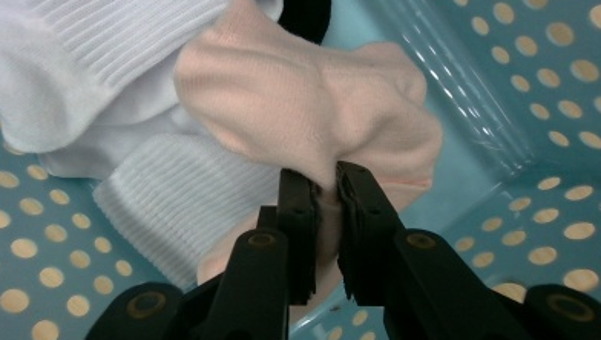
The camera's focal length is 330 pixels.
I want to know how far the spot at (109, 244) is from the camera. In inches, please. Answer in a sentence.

The spot at (109, 244) has a depth from the camera of 6.3 inches.

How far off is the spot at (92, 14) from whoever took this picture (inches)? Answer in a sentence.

The camera depth at the spot at (92, 14) is 4.8 inches.

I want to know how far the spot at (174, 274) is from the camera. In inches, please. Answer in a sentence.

As far as I can tell, the spot at (174, 274) is 6.7 inches from the camera.

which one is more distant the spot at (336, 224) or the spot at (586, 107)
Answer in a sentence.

Measured from the camera, the farther of the spot at (336, 224) and the spot at (586, 107) is the spot at (586, 107).

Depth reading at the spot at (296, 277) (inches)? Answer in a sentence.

The depth of the spot at (296, 277) is 3.1 inches.

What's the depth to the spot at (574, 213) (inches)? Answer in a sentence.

The depth of the spot at (574, 213) is 5.1 inches.

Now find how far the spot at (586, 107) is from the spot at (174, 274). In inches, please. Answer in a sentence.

In the real scene, the spot at (174, 274) and the spot at (586, 107) are separated by 7.5 inches, point to point.

